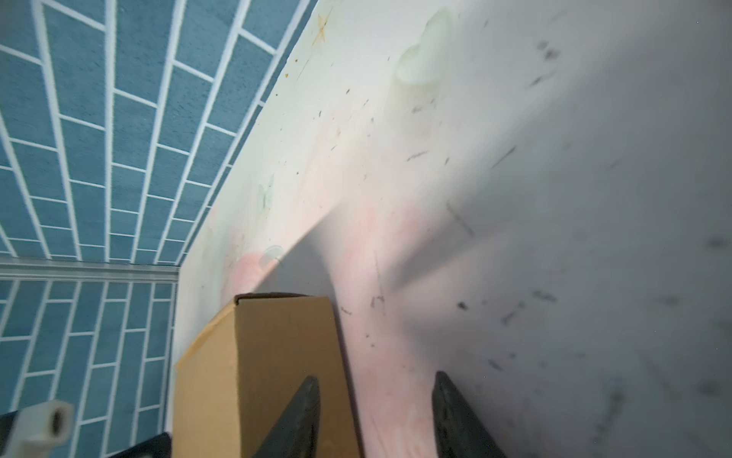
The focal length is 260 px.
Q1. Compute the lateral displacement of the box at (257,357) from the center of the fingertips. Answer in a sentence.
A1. To line the gripper up with the box at (257,357), it needs to move 4.9 centimeters left.

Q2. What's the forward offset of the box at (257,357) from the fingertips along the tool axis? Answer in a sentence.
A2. Counting only the direction the gripper points, the box at (257,357) is ahead of the jaw tips by 1.8 centimeters.

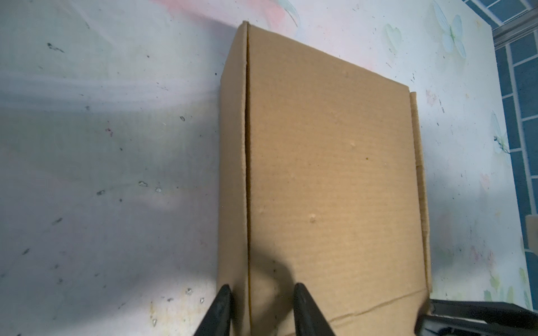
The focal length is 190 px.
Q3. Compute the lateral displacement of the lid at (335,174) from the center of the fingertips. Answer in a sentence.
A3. To line the gripper up with the lid at (335,174), it needs to move 4.7 centimeters right.

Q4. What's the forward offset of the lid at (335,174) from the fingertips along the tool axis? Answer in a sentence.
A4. Counting only the direction the gripper points, the lid at (335,174) is ahead of the jaw tips by 4.4 centimeters.

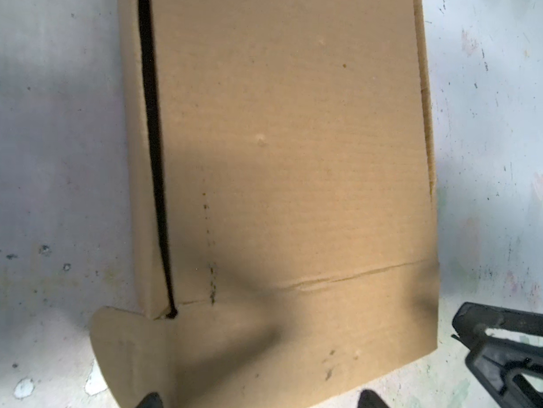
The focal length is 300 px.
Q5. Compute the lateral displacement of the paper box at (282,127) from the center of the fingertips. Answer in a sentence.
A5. To line the gripper up with the paper box at (282,127), it needs to move 1.1 centimeters right.

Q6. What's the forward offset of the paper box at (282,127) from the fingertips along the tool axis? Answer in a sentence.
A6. Counting only the direction the gripper points, the paper box at (282,127) is ahead of the jaw tips by 6.4 centimeters.

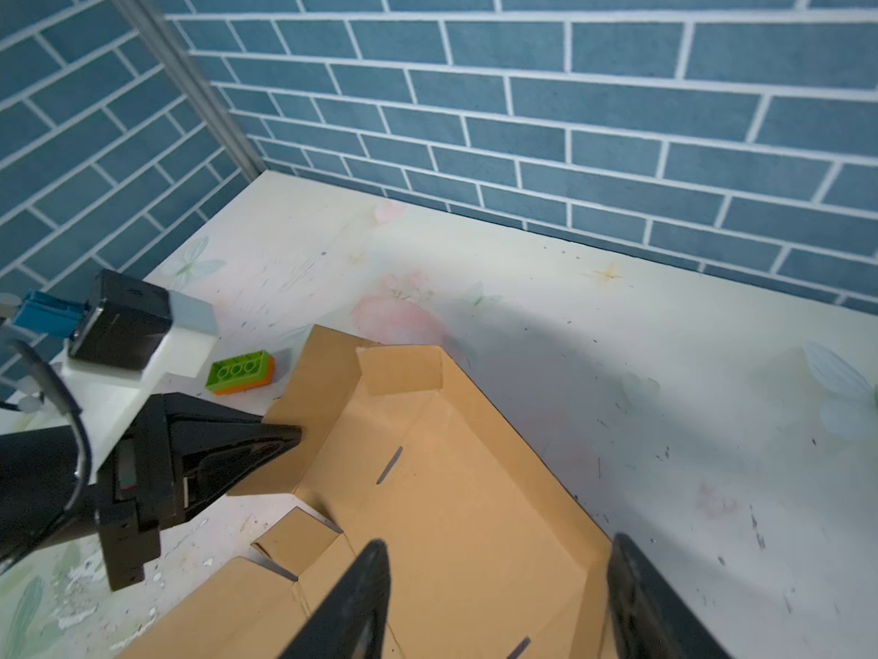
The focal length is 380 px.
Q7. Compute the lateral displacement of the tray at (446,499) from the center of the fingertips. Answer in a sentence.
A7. To line the gripper up with the tray at (446,499), it needs to move 3.0 centimeters left.

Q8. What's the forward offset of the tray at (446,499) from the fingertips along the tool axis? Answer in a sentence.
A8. Counting only the direction the gripper points, the tray at (446,499) is ahead of the jaw tips by 12.8 centimeters.

